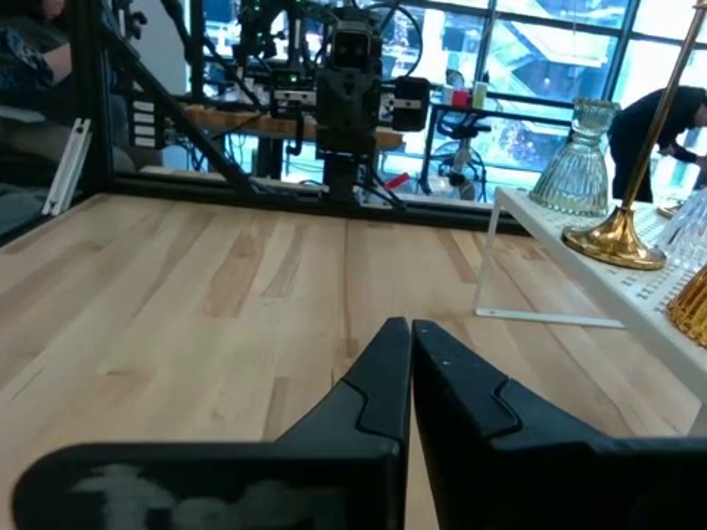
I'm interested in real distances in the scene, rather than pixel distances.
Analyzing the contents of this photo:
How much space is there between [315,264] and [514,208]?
25.9 cm

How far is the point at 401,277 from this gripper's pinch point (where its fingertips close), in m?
0.467

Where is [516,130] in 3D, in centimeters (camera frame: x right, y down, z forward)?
(128.1, -106.0, 368.4)

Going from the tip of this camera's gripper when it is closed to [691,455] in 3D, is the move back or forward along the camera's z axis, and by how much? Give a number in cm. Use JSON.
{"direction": "back", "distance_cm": 7.5}

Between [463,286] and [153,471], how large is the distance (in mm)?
555

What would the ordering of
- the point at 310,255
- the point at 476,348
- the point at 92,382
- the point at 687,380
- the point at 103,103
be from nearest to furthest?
the point at 687,380
the point at 92,382
the point at 476,348
the point at 310,255
the point at 103,103

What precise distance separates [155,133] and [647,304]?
739 mm

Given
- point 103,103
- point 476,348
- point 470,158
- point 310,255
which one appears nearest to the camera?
point 476,348

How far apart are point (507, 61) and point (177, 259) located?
3.603 metres

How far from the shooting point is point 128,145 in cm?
77.3

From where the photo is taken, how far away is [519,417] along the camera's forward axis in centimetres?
6.2

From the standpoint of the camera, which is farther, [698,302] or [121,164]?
[121,164]

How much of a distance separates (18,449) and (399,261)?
0.437 metres

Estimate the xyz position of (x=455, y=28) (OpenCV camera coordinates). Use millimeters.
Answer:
(758, -1745, 3462)

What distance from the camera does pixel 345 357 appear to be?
1.347 feet

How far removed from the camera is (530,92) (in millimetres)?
3606

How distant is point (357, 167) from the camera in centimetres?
74.5

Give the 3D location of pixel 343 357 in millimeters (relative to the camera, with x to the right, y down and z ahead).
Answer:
(-8, 78, 410)

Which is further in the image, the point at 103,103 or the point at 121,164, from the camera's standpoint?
the point at 121,164

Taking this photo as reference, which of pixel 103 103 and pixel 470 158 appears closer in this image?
pixel 103 103

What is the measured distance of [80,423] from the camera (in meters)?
0.313

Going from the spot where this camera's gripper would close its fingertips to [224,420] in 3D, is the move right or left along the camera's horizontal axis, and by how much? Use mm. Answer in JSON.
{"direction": "left", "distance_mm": 102}

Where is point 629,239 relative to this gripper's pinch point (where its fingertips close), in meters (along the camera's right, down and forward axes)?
(0.161, -0.034, 0.186)

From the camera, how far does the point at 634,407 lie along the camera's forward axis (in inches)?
15.14

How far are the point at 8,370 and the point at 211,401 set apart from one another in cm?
15.0

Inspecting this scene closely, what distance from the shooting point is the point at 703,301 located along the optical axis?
211 millimetres

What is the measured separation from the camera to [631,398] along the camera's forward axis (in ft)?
1.294
